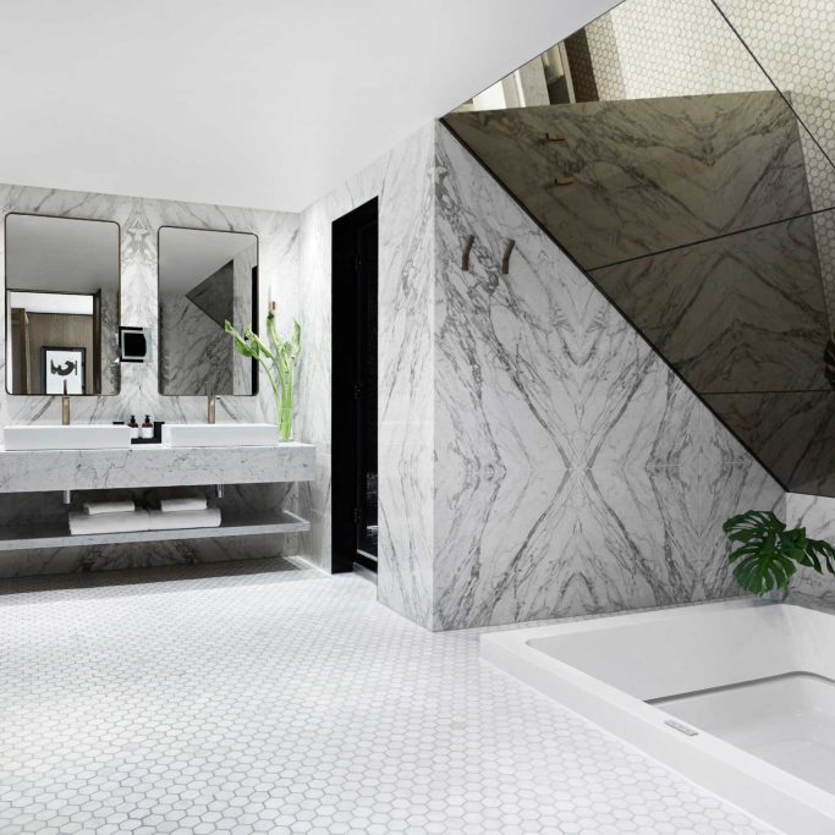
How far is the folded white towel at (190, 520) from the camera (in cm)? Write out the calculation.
Opposite edges: (151, 521), (221, 517)
Actual size ≈ 36.3 cm
Apparent size = √((221 - 151)² + (521 - 517)²) = 70 px
Focal length ≈ 860 px
Distance from the camera = focal length · actual size / apparent size = 860 · 36.3 / 70 = 446.0 cm
